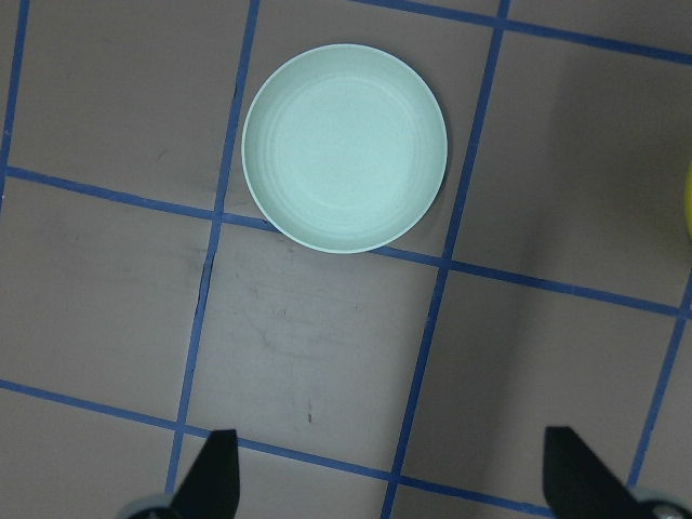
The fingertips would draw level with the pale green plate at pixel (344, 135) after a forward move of 362 millimetres.
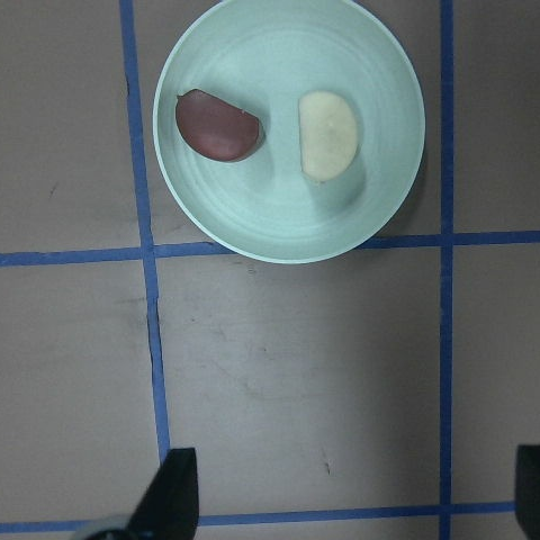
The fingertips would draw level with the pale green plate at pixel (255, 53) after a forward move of 257 millimetres.
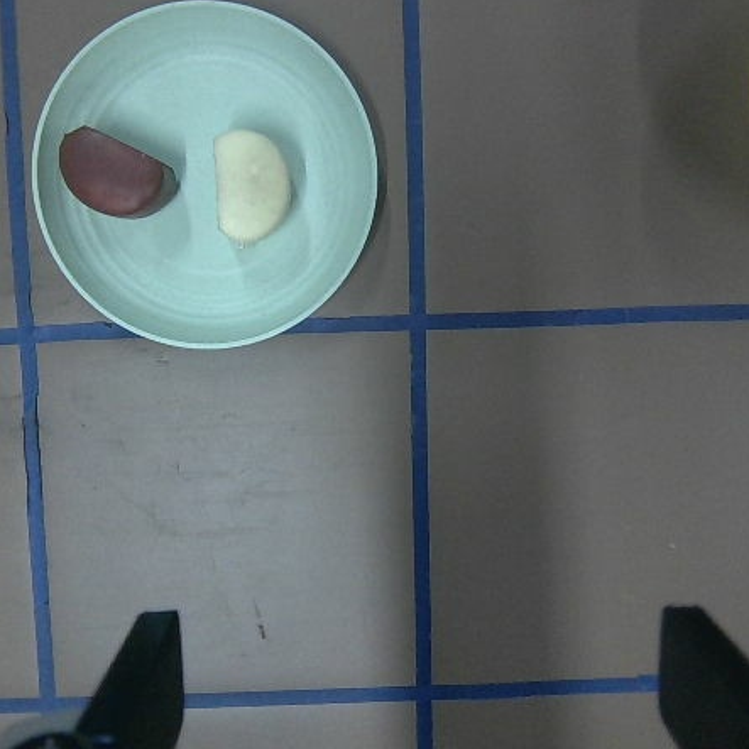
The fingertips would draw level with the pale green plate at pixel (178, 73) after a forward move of 330 millimetres.
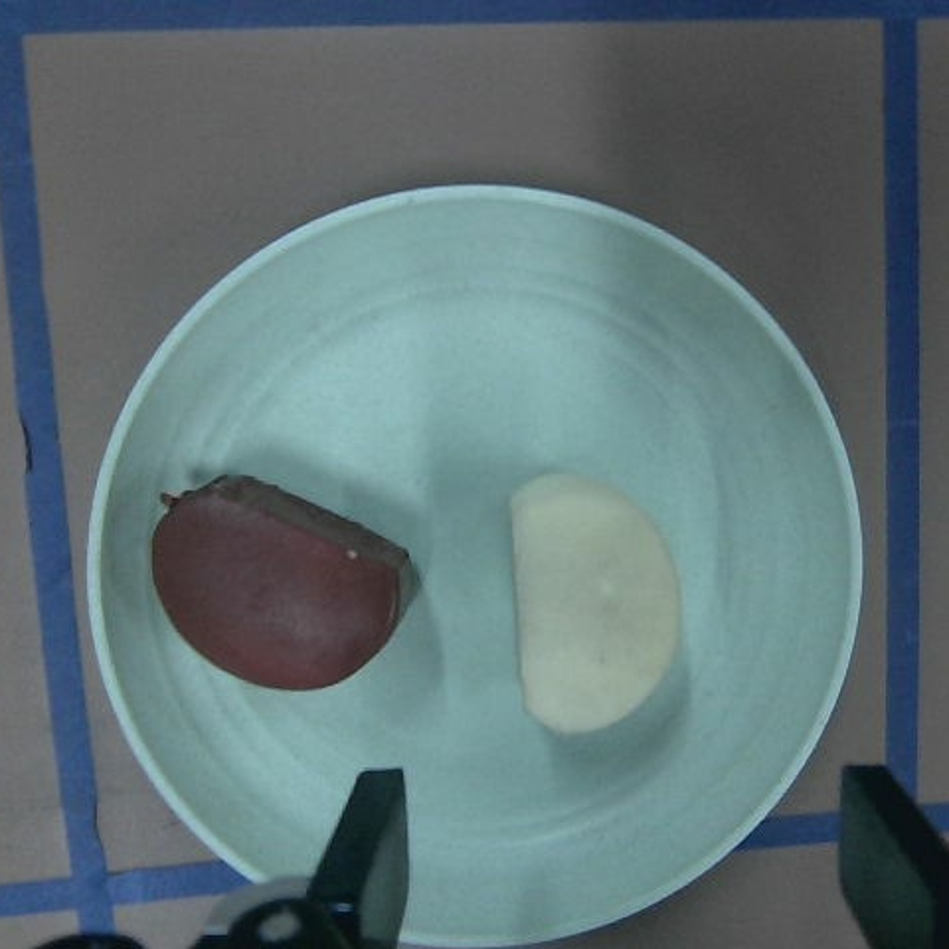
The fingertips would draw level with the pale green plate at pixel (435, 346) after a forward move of 98 millimetres.
